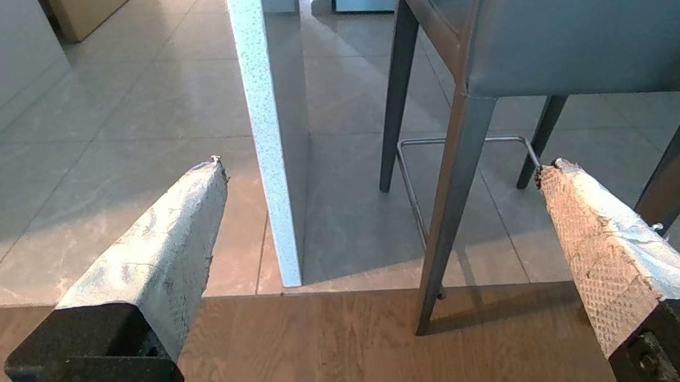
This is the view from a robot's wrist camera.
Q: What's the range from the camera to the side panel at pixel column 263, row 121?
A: roughly 59.4 centimeters
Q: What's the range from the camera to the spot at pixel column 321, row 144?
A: roughly 129.7 centimeters
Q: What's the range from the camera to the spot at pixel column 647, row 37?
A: roughly 39.4 centimeters
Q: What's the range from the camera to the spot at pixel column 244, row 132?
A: roughly 134.9 centimeters
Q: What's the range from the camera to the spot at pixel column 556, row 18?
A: roughly 37.7 centimeters
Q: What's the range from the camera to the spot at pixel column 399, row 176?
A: roughly 117.0 centimeters
